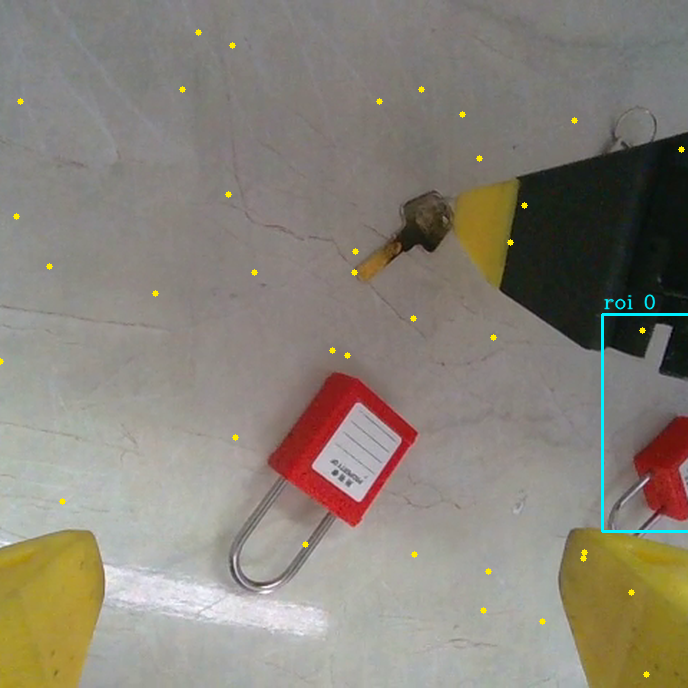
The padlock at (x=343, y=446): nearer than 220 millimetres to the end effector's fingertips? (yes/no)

yes

